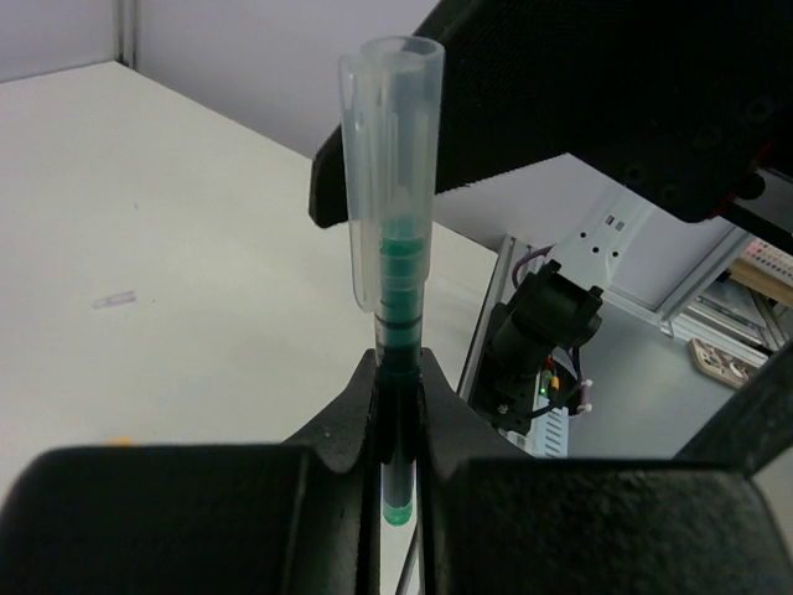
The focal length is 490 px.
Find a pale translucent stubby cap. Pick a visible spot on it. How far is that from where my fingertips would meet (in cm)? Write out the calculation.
Where the fingertips would meet: pixel (397, 360), depth ≈ 14.9 cm
Pale translucent stubby cap: pixel (389, 83), depth ≈ 7.4 cm
Ahead = object depth - fingertip depth = 7.4 - 14.9 = -7.5 cm
Right of the fingertips ≈ 0.0 cm
Down from the fingertips ≈ -5.1 cm
Distance = sqrt(ahead^2 + right^2 + down^2) = sqrt((-7.5)^2 + 0.0^2 + (-5.1)^2) = 9.1 cm
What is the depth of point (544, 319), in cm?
48.2
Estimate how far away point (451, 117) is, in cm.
9.1
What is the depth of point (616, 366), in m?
0.661
